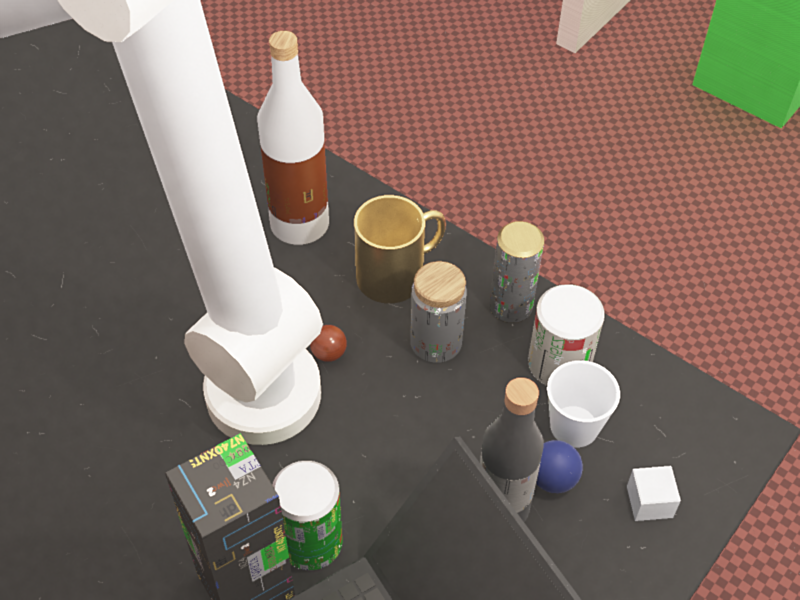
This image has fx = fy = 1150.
Input: how far away is the point at (147,174) from the camera in this shot
Output: 1.53 metres
Input: What distance separates the point at (525,514) from the camera?
Output: 1.22 metres
Input: Can you tell how far the mug seen at (391,229) is from the camera?
Output: 1.42 metres
Input: Is it more than 0.63 metres from the camera to the can seen at (564,329)?
Output: yep
Input: Looking at this photo, what's the depth of the box seen at (233,524)?
Output: 0.99 metres
